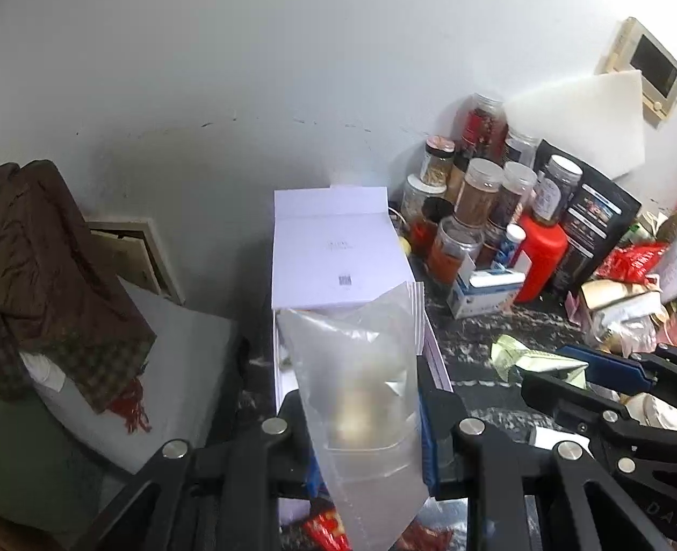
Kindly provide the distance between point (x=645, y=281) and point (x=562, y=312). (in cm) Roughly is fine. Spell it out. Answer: Nineteen centimetres.
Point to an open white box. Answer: (x=333, y=259)
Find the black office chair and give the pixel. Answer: Black office chair not visible.
